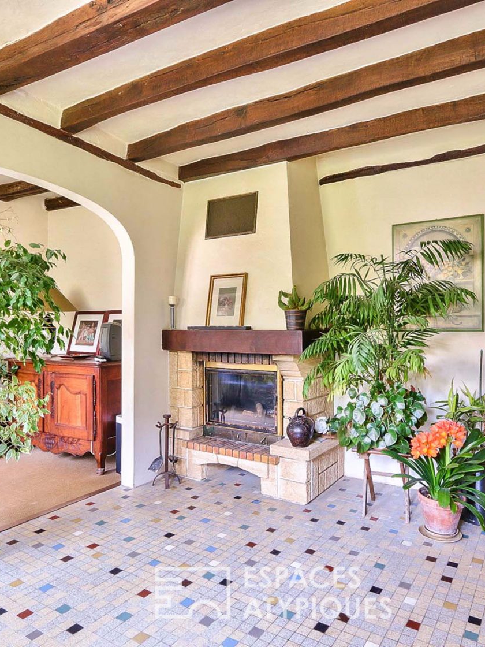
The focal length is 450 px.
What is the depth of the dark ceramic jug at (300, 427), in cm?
321.9
